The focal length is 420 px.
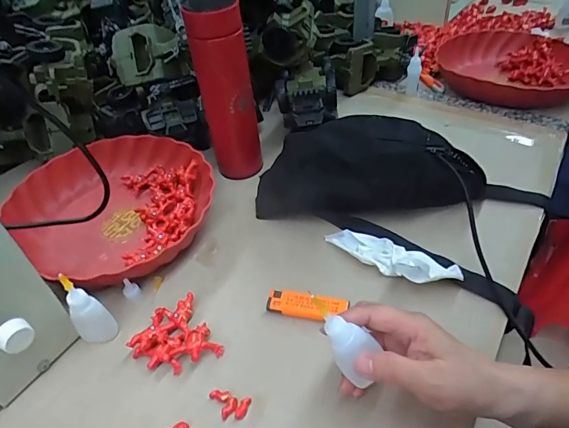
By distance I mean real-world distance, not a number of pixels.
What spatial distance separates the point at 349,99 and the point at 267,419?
0.547 metres

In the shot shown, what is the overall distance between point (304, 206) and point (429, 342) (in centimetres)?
25.1

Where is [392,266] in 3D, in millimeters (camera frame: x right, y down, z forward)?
(111, 54, 430)

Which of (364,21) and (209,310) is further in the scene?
(364,21)

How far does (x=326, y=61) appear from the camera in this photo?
0.657m

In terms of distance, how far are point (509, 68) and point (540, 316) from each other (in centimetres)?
64.9

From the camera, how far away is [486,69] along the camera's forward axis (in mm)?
824

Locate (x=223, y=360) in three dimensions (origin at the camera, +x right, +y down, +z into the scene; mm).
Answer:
(-57, 137, 391)

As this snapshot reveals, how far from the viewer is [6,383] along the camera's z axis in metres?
0.364

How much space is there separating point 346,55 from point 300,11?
0.114 metres

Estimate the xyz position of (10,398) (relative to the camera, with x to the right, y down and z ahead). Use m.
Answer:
(-0.243, 0.163, 0.370)

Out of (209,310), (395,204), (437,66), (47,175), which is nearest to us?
(209,310)

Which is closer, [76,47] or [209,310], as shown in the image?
[209,310]

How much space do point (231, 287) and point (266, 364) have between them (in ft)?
0.337

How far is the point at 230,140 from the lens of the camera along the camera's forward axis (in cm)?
55.7

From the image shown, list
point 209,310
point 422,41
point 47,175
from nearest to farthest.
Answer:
point 209,310, point 47,175, point 422,41

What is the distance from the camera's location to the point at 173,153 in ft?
1.888

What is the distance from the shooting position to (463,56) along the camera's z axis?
2.617 feet

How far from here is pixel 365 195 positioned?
0.492 metres

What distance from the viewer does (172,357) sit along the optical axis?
38.2 cm

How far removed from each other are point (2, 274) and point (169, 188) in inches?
9.73

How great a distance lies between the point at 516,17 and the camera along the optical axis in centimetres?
95.9

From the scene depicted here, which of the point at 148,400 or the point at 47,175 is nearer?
the point at 148,400
